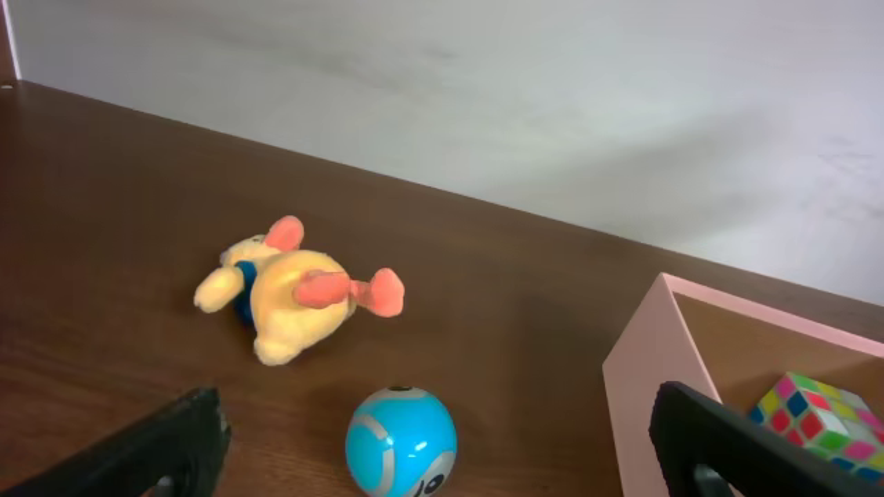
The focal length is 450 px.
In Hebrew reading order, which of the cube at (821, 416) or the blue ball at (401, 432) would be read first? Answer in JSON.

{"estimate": "the cube"}

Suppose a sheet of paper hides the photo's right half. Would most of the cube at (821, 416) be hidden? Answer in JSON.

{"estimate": "yes"}

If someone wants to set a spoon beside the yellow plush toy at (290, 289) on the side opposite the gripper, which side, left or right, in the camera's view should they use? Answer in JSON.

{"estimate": "left"}

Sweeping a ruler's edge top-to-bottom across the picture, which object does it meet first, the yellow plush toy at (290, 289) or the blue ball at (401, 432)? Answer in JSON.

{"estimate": "the yellow plush toy"}

